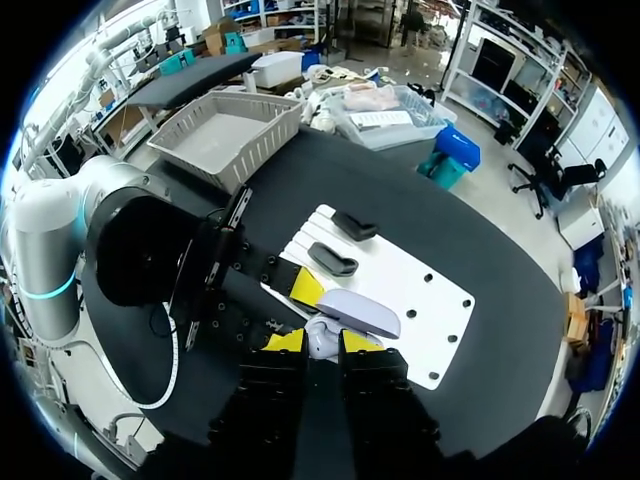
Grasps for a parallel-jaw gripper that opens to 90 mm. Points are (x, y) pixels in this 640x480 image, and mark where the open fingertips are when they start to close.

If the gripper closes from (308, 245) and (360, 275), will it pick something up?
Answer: Yes

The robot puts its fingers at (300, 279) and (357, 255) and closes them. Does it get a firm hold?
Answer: No

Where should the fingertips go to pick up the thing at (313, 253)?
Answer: [[325, 280], [340, 251]]

